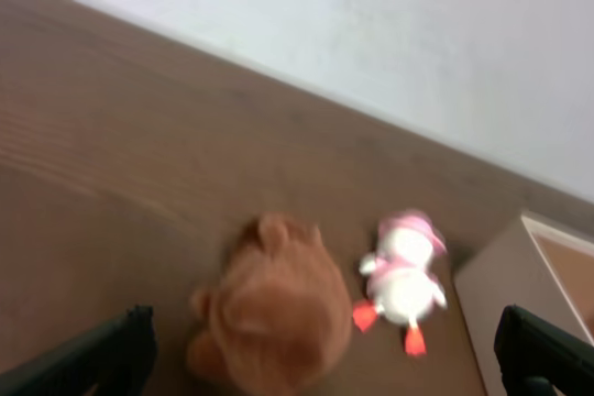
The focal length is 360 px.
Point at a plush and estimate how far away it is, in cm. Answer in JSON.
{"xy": [275, 312], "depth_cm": 18.1}
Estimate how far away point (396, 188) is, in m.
0.473
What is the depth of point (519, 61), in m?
0.563
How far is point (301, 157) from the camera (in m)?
0.438
